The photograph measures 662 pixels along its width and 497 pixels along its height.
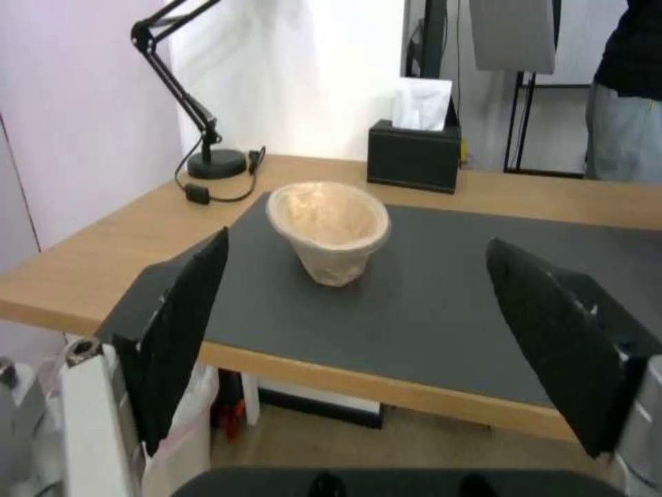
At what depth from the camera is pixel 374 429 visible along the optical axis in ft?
4.155

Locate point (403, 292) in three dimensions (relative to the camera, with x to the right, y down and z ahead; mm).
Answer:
(95, 41, 444)

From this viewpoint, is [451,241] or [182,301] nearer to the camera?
[182,301]

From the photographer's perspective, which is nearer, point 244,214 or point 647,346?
point 647,346

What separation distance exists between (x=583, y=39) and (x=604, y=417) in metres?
2.895

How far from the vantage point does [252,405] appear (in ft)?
4.172

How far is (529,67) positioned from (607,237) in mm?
1446

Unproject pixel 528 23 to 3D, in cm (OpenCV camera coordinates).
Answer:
(94.2, -81.8, 159.1)

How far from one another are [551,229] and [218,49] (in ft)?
2.907

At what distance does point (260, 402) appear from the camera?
1.356 meters

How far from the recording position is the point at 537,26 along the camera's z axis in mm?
1565

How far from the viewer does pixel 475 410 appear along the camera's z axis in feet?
1.057

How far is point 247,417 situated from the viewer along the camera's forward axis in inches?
50.84

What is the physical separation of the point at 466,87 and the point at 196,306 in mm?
3141

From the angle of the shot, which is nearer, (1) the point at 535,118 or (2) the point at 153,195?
(2) the point at 153,195

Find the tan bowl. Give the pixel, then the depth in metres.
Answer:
(328, 230), 0.520 metres

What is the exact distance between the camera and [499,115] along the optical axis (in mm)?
2815

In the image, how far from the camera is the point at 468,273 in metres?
0.479
